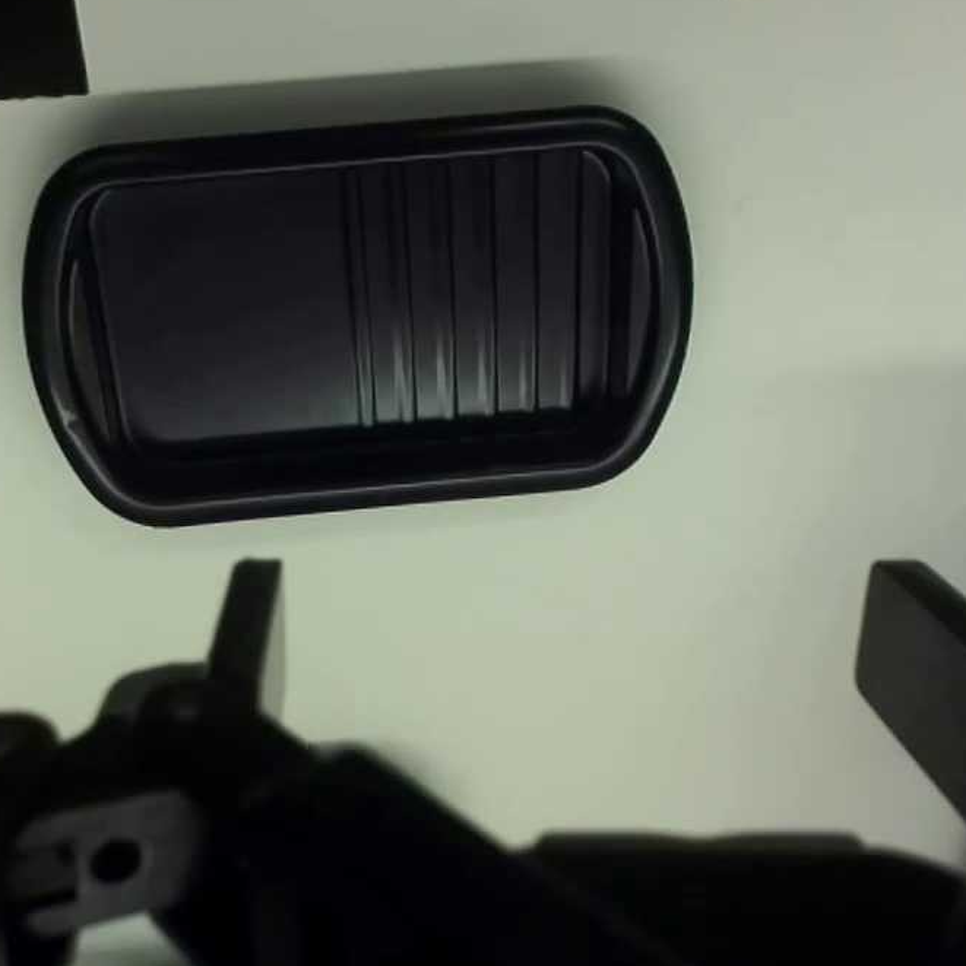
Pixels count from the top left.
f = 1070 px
Measure the width of the black tray near (x=358, y=313) from the image.
(A) 35 centimetres (B) 10 centimetres (C) 23 centimetres (D) 15 centimetres
Answer:
(D)
What length does the black tray near (x=358, y=313) have?
(A) 6 centimetres (B) 12 centimetres (C) 26 centimetres
Answer:
(C)
